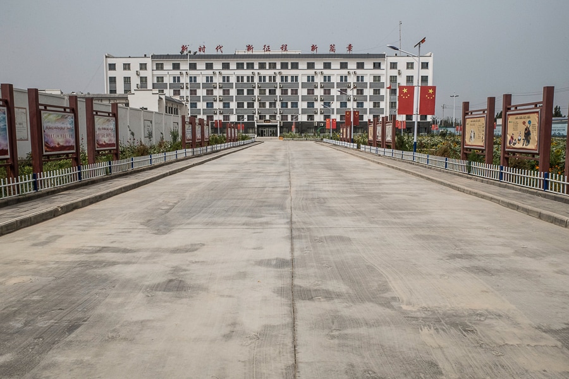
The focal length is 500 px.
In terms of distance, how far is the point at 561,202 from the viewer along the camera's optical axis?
41.5 feet

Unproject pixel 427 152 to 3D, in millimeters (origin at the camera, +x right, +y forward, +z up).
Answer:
(9436, 33188, 2448)

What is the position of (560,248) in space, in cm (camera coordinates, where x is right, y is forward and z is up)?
(444, 806, -95)

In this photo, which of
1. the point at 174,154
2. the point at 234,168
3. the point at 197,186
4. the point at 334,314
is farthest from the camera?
the point at 174,154

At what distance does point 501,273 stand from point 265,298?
3.20m

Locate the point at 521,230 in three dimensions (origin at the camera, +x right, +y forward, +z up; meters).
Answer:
(4.52, 9.54, -0.79)

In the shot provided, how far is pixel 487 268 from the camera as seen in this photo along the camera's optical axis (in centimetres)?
680

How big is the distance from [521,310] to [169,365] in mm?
3568

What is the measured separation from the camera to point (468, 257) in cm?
741

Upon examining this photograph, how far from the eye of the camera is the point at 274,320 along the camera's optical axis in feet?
16.1

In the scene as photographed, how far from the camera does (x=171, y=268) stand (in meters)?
6.84

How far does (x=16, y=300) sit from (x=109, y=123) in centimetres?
1603

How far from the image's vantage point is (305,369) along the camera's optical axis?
3871 millimetres

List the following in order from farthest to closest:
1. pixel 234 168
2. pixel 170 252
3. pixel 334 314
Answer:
pixel 234 168 → pixel 170 252 → pixel 334 314

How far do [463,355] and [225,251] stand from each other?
175 inches

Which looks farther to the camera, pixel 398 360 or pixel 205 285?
pixel 205 285

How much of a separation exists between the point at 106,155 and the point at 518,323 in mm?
21334

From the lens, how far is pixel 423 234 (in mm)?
9102

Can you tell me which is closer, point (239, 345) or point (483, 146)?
point (239, 345)

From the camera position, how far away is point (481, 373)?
3.81m

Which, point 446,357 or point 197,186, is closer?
point 446,357

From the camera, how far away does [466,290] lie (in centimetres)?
583

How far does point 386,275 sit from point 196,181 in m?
13.7
